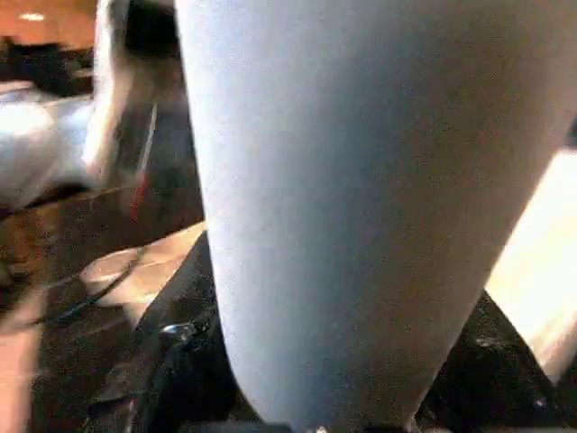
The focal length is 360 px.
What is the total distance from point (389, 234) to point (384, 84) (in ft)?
0.064

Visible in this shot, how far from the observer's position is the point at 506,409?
65mm

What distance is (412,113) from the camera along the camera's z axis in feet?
0.128

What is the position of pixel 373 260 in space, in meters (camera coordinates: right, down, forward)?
(0.013, 0.006, 0.050)

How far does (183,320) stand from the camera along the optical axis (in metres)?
0.069

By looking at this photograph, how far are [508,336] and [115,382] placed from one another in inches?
2.97

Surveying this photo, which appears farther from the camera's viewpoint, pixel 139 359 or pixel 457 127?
pixel 139 359

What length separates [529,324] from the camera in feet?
0.816

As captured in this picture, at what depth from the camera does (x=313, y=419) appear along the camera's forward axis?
0.073 metres

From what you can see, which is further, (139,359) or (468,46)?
(139,359)

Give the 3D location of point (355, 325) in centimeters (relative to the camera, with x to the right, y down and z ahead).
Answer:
(1.1, 1.8, 5.8)

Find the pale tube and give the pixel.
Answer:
[343, 207]

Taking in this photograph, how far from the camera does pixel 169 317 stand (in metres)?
0.071

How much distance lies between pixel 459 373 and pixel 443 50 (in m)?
0.067

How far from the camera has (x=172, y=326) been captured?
0.068 meters

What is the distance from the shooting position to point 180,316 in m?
0.070
